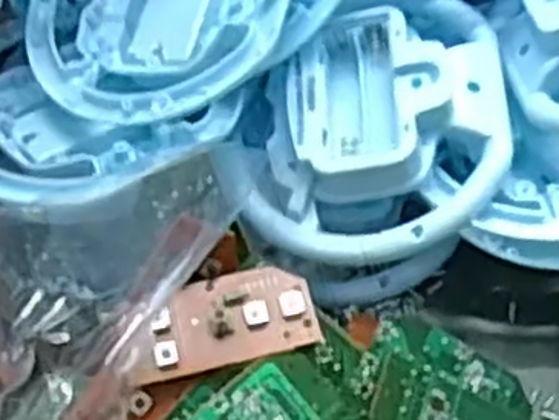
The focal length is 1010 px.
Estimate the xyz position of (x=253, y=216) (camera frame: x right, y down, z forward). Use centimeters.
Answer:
(-0.9, 0.2, 33.4)

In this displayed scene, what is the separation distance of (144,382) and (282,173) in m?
0.079

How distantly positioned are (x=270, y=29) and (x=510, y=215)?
9.6 cm

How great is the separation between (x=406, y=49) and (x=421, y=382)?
10.7 centimetres

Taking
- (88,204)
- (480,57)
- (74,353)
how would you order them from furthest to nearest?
1. (480,57)
2. (88,204)
3. (74,353)

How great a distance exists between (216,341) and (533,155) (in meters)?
0.124

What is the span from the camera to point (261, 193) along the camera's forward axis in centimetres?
34.4

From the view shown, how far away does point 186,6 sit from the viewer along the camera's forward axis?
1.118ft

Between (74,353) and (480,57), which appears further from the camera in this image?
(480,57)

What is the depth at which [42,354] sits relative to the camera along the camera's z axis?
25.3 centimetres

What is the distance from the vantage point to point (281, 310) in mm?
322

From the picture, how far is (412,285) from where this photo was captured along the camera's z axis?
35.7 cm

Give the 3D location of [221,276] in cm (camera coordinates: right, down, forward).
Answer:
(-1.9, 2.1, 32.8)

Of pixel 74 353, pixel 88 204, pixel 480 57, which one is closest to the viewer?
pixel 74 353

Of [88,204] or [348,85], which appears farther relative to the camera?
[348,85]

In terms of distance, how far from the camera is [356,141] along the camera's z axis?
1.074 ft

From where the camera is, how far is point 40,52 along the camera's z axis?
34.7 centimetres

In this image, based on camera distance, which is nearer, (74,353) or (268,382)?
(74,353)

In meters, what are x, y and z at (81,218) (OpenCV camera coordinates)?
(-0.058, 0.002, 0.301)

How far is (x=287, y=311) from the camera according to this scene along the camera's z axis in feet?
1.055

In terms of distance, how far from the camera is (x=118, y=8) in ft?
1.170

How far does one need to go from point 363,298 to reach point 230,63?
9.6cm

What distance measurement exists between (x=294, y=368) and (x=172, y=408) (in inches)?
1.56
